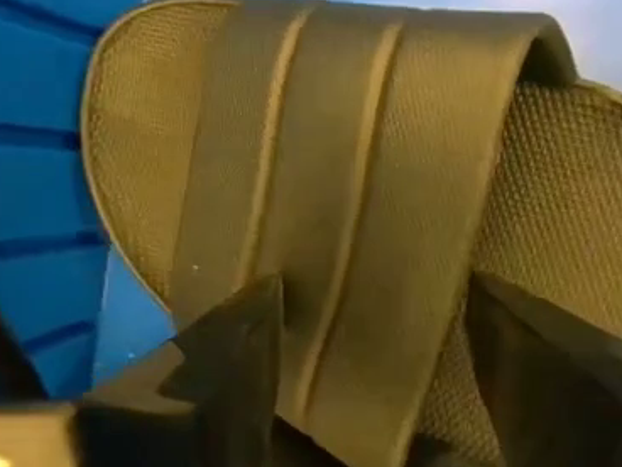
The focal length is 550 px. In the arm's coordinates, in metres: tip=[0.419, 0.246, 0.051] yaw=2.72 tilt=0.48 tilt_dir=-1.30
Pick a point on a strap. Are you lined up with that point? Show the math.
Strap: pixel (360, 180)
Where the gripper would land: (381, 296)
Gap right in the picture ≈ -0.003 m
Gap up in the picture ≈ 0.023 m
Picture right, in the arm's axes = (cos(yaw), sin(yaw)) = (cos(2.72), sin(2.72)) = (-0.912, 0.409)
Picture up, in the arm's axes = (-sin(yaw), cos(yaw)) = (-0.409, -0.912)
Move = gap right × picture right + gap up × picture up = -0.003 × (-0.912, 0.409) + 0.023 × (-0.409, -0.912) = (-0.007, -0.022) m
Target = tip + move = (0.419, 0.246) + (-0.007, -0.022) = (0.412, 0.224) m
Distance to move = √((-0.007)² + (-0.022)²) = 0.023 m
Lined up (within 0.02 m)? 0.023 ≥ 0.02, so no
